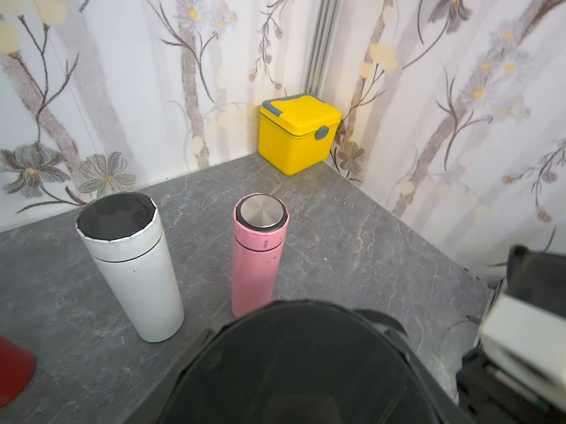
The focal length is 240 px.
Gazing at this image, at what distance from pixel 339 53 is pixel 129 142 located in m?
0.600

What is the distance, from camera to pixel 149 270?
0.261 meters

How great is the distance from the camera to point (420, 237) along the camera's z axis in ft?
2.030

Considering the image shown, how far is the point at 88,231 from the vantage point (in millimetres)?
220

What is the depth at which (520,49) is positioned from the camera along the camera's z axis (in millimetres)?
412

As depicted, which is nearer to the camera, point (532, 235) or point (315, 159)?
point (532, 235)

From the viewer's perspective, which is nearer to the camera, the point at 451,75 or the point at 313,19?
the point at 451,75

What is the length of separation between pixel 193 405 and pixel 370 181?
778 mm

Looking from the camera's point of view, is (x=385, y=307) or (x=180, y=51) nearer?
(x=385, y=307)

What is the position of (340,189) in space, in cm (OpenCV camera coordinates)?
(17.8, -6.5, 70.8)

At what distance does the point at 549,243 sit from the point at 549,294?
61.9cm

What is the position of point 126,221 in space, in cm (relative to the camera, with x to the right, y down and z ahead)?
(-14.4, 0.8, 23.3)

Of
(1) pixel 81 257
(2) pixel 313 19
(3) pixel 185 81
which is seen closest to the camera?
(1) pixel 81 257

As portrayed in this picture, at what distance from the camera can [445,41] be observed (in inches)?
19.39

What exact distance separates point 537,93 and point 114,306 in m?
0.830

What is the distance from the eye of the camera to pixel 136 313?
0.302 meters

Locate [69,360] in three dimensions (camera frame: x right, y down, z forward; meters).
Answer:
(-0.281, 0.184, 0.339)

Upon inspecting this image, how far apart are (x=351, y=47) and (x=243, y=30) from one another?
0.303 meters

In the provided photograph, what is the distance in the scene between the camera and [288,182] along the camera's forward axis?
27.12 inches

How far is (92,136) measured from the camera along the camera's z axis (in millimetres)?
494

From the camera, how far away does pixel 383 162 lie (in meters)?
0.708

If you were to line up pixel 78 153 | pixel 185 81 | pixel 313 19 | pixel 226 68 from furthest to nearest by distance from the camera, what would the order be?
pixel 313 19, pixel 226 68, pixel 185 81, pixel 78 153

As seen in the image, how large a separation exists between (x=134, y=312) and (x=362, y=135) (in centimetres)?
69.3
